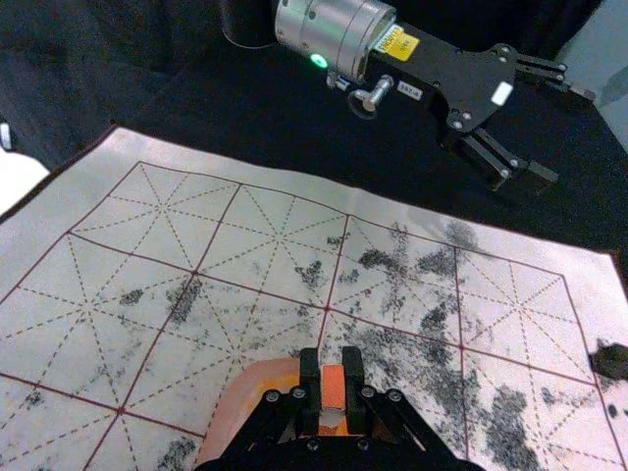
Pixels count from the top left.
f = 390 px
- Camera distance of point (x=81, y=419)?
A: 206 millimeters
B: 381 millimeters
- A: 206 millimeters
- depth of point (x=105, y=90)
A: 179 millimeters
B: 494 millimeters
C: 820 millimeters
D: 297 millimeters
- C: 820 millimeters
- Say which is nearer to the lens: point (x=602, y=192) or point (x=223, y=46).
A: point (x=223, y=46)
B: point (x=602, y=192)
- B: point (x=602, y=192)
- What's the straight distance from point (x=105, y=90) over to point (x=367, y=162)?
A: 1416 millimeters
B: 691 millimeters
C: 338 millimeters
- B: 691 millimeters
